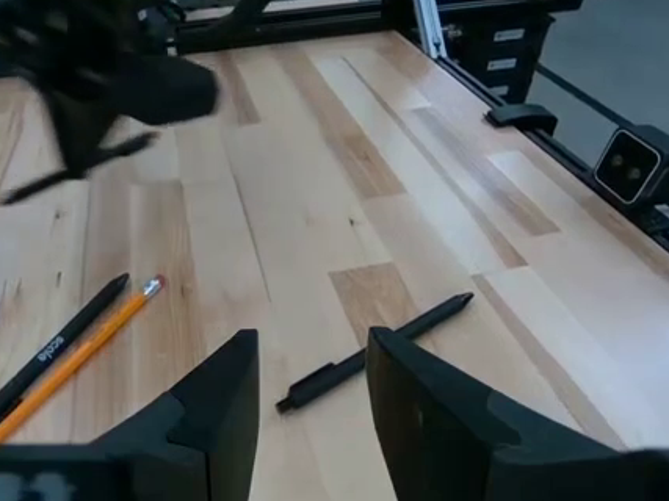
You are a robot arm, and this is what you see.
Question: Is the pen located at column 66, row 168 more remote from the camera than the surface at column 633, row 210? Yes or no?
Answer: No.

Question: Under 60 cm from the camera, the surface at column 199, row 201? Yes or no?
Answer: Yes.

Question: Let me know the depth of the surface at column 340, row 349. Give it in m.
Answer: About 0.297 m from the camera.

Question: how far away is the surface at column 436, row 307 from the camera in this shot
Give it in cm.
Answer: Its depth is about 32.0 cm.

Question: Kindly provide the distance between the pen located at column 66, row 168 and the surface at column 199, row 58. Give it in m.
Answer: Best guess: 0.361 m.

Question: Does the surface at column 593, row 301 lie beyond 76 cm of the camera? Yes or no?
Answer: No.

